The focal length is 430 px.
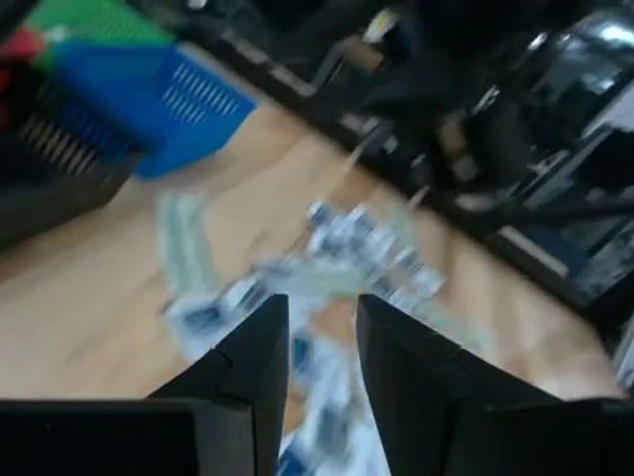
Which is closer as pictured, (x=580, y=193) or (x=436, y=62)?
(x=436, y=62)

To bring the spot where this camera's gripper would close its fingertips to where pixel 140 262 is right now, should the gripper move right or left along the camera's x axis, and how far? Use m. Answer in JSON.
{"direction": "left", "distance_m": 0.112}

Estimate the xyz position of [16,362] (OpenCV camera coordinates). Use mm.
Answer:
(-132, 55, 177)

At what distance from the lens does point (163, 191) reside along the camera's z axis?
1.075 ft

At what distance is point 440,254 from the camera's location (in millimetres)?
529

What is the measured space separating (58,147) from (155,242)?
9.1cm

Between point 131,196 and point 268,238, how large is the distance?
4.47 inches

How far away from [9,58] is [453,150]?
271mm

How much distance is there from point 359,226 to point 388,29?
0.27 m

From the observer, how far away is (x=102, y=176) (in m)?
0.23

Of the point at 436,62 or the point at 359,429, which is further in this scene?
the point at 359,429

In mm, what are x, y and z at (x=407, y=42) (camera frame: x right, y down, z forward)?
(42, -92, 206)

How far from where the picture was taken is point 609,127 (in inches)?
94.14

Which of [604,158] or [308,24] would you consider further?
[604,158]

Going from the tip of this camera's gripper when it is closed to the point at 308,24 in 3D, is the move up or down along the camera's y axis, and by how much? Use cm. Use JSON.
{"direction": "up", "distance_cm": 12.1}

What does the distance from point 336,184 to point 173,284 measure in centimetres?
30.0

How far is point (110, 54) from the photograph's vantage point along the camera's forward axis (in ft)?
1.12

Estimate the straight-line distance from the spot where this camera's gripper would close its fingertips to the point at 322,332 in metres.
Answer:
0.20

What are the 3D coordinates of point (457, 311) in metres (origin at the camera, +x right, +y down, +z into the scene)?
(0.140, 0.074, 0.439)

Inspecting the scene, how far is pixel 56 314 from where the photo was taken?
203 mm

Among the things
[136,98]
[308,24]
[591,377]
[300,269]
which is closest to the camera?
[308,24]

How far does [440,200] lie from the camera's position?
24.52 inches

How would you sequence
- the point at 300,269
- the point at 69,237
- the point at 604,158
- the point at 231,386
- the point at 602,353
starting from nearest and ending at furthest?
the point at 231,386
the point at 69,237
the point at 300,269
the point at 602,353
the point at 604,158

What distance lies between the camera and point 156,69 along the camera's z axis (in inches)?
16.19

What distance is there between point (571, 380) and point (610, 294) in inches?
8.25

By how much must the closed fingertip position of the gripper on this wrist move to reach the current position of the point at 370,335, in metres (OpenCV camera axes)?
(0.009, 0.001, -0.017)

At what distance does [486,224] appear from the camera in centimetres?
61.7
